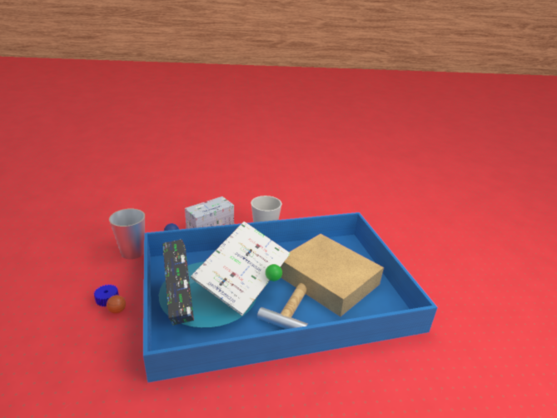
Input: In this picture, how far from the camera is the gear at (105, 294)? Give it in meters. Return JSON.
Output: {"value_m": 0.934}
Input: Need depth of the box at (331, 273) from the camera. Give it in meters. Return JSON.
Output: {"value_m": 0.987}
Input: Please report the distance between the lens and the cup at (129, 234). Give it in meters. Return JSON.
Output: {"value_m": 1.035}
